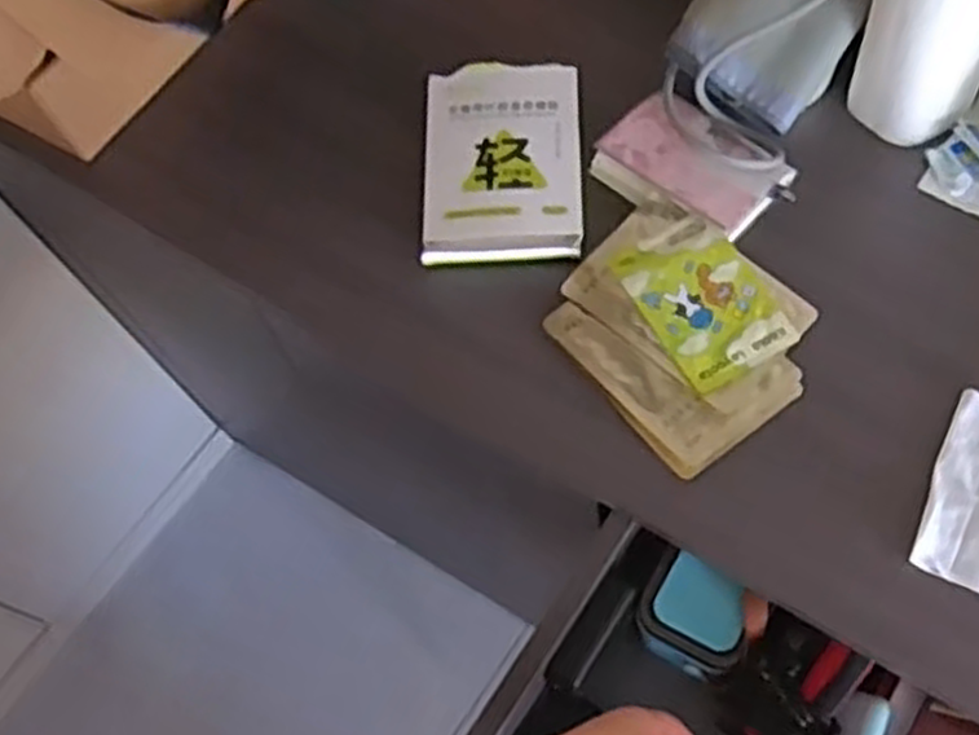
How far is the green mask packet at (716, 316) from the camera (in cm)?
71.4
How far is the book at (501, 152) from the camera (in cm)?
75.8
